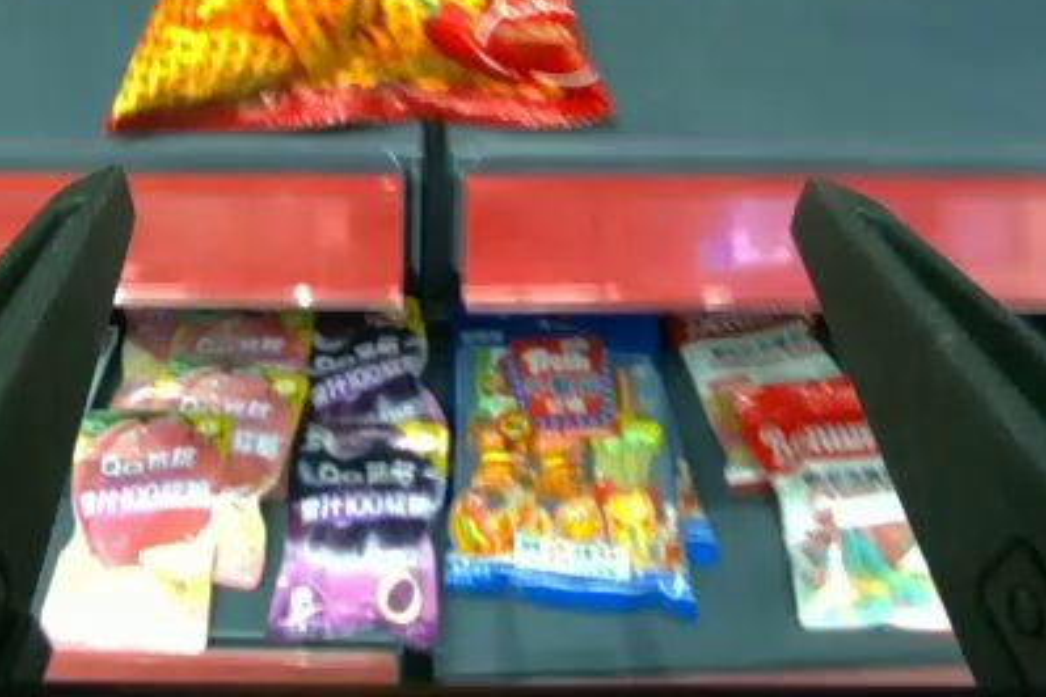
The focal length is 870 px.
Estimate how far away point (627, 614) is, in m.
0.49
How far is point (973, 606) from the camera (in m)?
0.09
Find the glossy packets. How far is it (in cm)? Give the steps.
Position in the image: (538, 488)
Endpoints: (457, 466), (680, 466)
Size in pixels = 680 - 457 = 223 px
Real size ≈ 13.6 cm
Depth = focal length * real size / size in pixels = 870 * 13.6 / 223 = 53.1 cm
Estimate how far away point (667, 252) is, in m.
0.23
